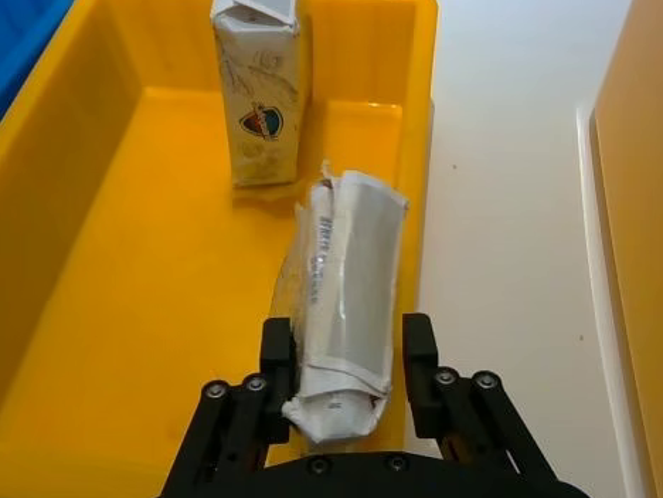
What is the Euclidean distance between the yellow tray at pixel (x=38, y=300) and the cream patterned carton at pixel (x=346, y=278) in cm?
Roughly 18.3cm in a straight line.
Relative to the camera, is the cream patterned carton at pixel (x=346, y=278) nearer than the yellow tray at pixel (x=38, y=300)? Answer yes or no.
yes
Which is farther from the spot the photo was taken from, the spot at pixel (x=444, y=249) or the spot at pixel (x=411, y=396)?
The spot at pixel (x=444, y=249) is deeper.
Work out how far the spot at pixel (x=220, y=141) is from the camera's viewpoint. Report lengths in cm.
32.2cm or so.
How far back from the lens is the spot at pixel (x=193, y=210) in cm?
The camera is 29.8cm from the spot at pixel (x=193, y=210).
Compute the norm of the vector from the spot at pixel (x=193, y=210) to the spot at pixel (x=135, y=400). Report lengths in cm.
Looks like 10.3cm.
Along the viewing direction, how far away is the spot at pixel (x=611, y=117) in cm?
27.9cm, roughly.
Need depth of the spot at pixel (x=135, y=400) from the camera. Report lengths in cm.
Close to 24.5cm.
